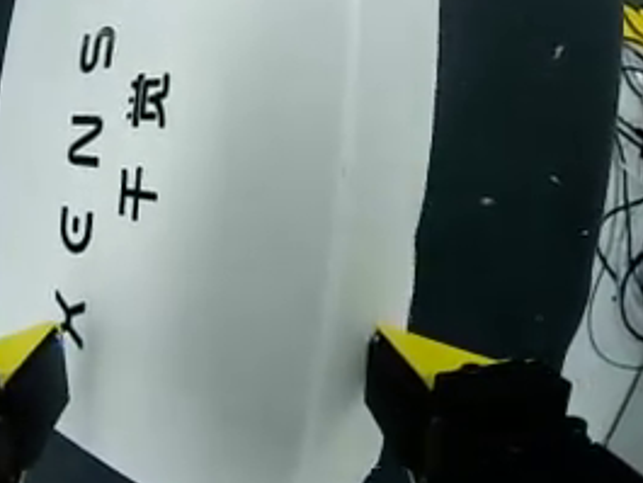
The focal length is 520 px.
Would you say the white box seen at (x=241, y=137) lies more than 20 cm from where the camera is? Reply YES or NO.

NO

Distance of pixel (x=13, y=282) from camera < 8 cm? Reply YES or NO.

NO

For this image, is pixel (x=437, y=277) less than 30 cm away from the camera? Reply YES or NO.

YES

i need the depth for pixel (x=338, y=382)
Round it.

About 10 cm.

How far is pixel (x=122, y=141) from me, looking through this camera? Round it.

Around 12 cm.

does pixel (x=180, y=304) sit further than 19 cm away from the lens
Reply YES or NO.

NO

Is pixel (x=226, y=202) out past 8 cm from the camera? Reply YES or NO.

YES

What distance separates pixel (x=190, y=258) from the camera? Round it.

That's 11 cm.

